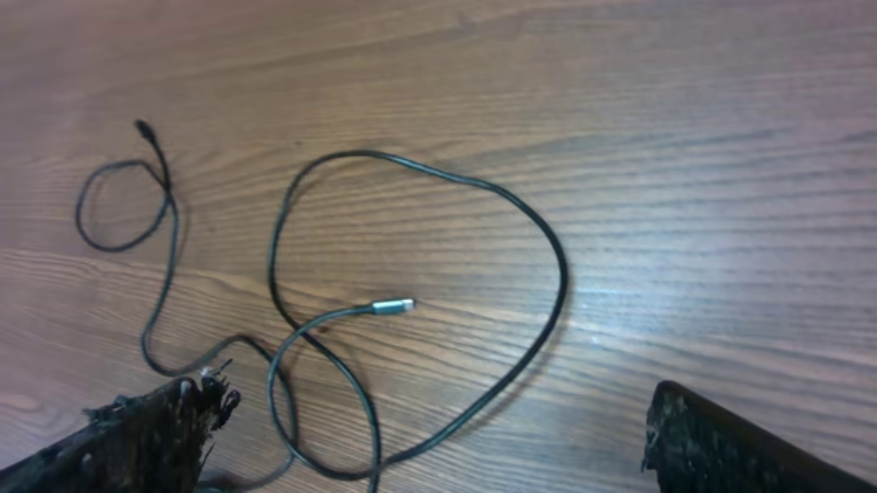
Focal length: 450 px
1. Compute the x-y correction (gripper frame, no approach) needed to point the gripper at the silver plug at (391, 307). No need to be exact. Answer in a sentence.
The alignment correction needed for the silver plug at (391, 307) in the end effector's frame is 0.03 m to the left and 0.10 m down.
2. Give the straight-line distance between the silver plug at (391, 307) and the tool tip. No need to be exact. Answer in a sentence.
The separation between the fingertips and the silver plug at (391, 307) measures 0.23 m.
